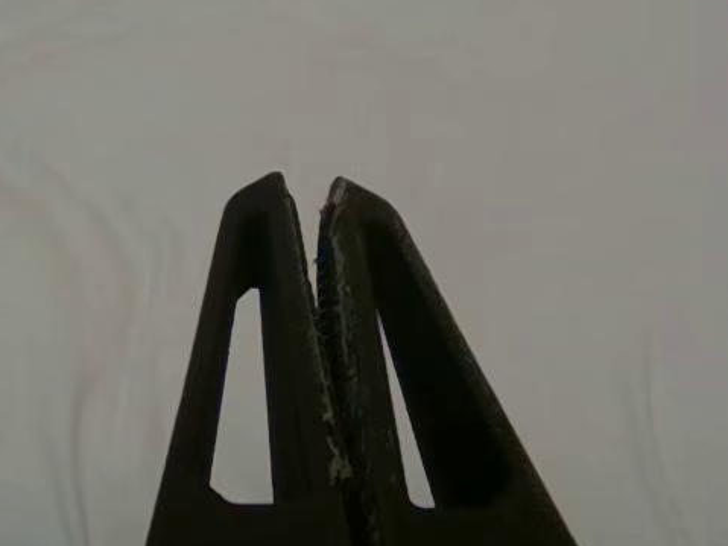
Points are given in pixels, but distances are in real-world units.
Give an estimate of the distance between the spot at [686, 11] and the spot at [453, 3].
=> Estimated: 120 mm.
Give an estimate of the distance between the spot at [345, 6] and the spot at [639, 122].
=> Estimated: 164 mm.
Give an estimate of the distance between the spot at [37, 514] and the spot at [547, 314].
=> Estimated: 195 mm.
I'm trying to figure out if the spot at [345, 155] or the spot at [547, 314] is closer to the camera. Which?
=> The spot at [547, 314] is nearer.
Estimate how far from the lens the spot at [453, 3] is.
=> 532 mm or so.
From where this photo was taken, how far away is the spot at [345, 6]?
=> 525 mm.
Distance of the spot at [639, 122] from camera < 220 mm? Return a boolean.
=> false
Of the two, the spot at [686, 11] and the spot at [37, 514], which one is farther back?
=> The spot at [686, 11] is more distant.
